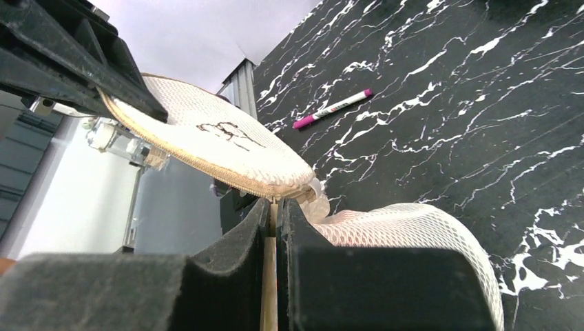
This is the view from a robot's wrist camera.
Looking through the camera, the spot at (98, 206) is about 189.2 centimetres away.
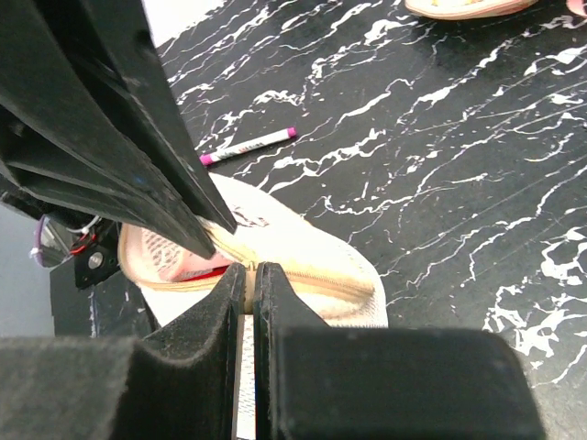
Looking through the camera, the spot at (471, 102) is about 37.0 centimetres away.
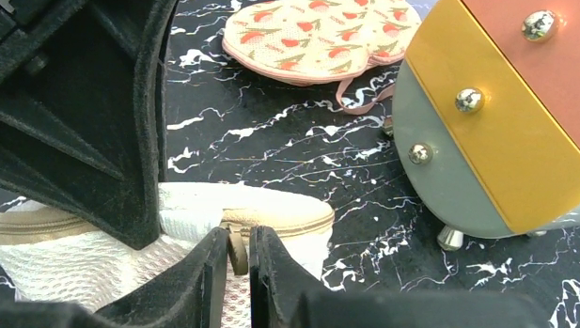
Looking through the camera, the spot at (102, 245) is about 15.3 centimetres away.
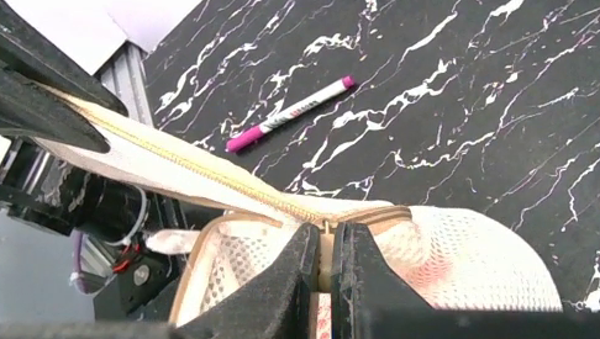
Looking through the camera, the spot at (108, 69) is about 80.8 centimetres away.
